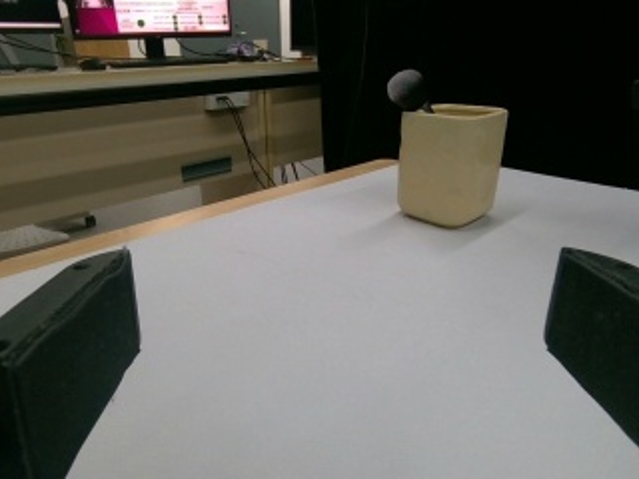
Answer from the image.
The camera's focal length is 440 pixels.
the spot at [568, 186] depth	0.566 m
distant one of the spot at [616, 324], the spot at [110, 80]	The spot at [110, 80]
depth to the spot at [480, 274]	0.355 m
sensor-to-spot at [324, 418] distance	0.217 m
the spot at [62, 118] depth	1.236 m
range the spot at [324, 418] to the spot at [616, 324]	0.166 m
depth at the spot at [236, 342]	0.273 m
